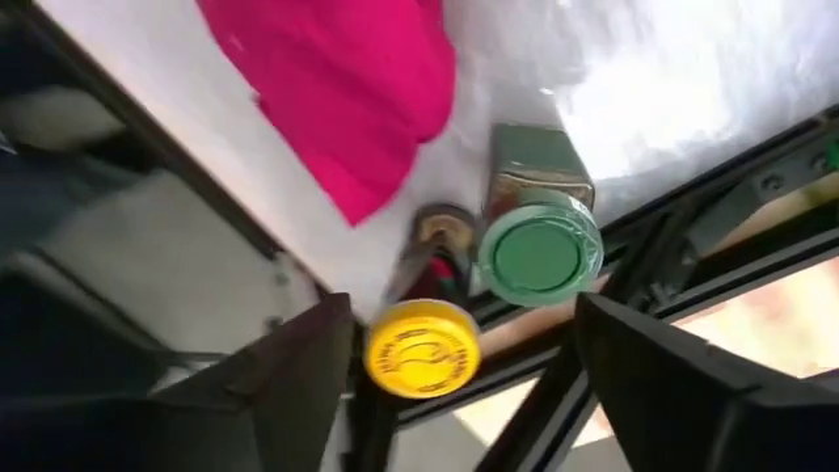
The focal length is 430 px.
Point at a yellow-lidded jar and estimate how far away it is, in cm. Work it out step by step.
Position in the image: (421, 348)
Opposite edges: (361, 352), (479, 344)
Span in pixels = √((479 - 361)² + (352 - 344)²) = 118 px
Physical span ≈ 5.2 cm
Distance from the camera = focal length · physical span / span in pixels = 430 · 5.2 / 118 = 18.9 cm
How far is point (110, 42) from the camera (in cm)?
24.4
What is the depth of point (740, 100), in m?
0.211
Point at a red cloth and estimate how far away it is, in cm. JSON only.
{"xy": [354, 92], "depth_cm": 18.3}
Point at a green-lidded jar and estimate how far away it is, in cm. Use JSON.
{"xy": [539, 249], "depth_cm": 15.2}
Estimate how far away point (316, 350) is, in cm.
8.0
